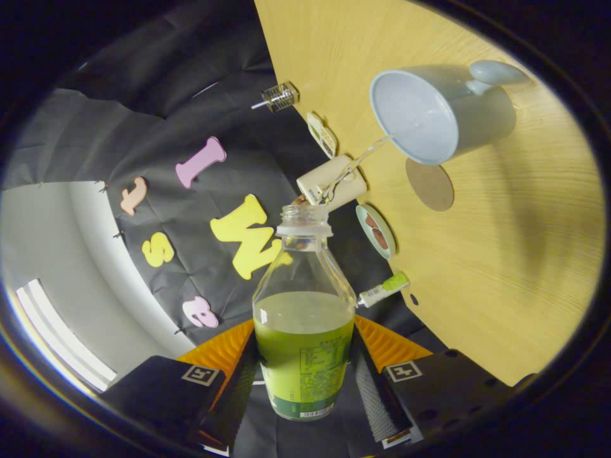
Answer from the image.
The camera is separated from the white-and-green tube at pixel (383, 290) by sixty centimetres.
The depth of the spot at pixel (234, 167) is eighty-five centimetres.
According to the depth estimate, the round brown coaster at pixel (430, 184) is twenty-eight centimetres from the camera.
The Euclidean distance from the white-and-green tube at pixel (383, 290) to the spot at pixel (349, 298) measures fifty-seven centimetres.
